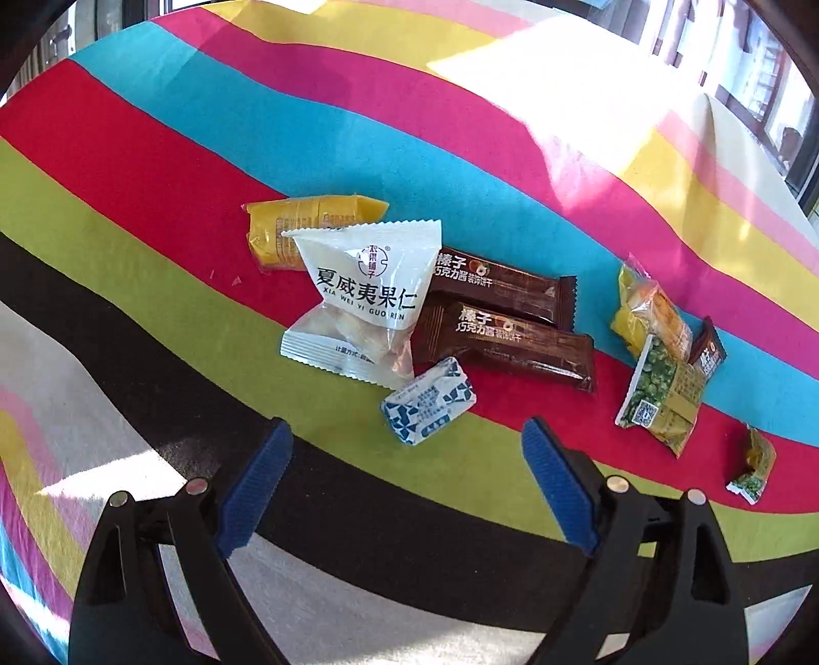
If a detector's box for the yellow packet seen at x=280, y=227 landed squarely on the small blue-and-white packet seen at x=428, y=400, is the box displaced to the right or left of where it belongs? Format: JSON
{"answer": "right"}

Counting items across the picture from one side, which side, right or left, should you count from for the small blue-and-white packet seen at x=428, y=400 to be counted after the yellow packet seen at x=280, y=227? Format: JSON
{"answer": "left"}

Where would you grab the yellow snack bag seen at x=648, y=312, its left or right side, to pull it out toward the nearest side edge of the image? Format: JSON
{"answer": "right"}

